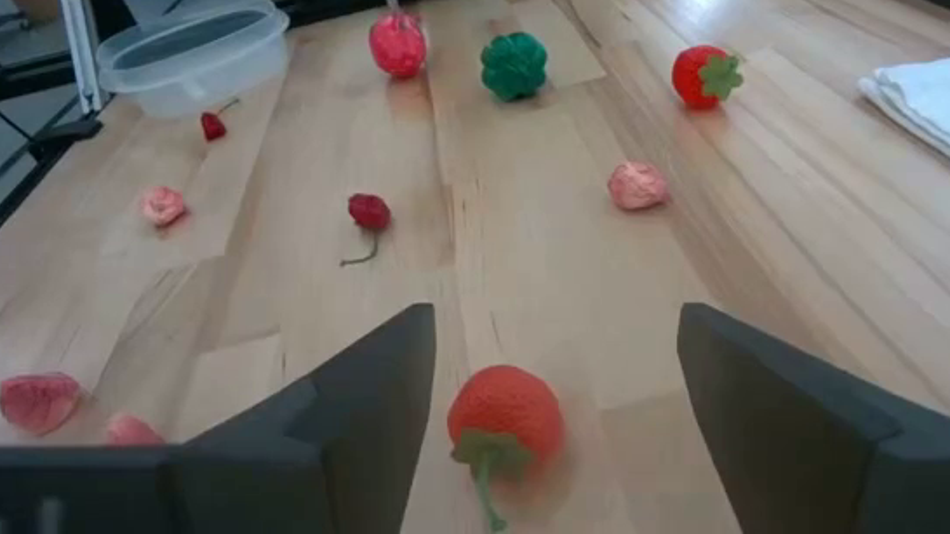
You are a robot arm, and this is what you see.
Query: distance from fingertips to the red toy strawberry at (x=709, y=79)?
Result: 282 mm
